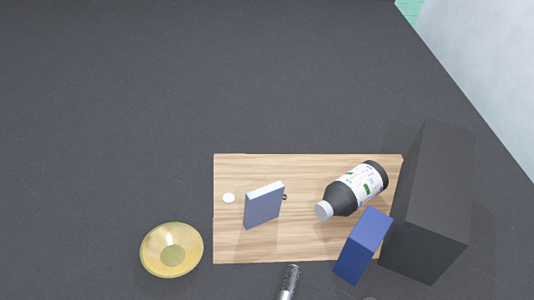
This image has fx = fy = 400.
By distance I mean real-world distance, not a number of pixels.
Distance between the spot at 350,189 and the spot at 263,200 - 14.5 centimeters
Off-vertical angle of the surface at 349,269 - 0°
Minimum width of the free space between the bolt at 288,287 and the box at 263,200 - 8.6 centimeters
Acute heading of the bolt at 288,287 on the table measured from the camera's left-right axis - 72°
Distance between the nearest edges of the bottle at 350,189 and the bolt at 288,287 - 9.2 centimeters
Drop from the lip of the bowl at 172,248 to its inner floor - 2.0 centimeters
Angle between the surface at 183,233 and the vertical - 49°
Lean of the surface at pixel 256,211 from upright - 0°
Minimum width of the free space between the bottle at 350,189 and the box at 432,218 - 1.8 centimeters
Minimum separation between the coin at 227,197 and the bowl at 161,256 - 8.1 centimeters
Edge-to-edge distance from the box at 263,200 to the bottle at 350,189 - 5.4 centimeters
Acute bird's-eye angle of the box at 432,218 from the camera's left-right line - 67°
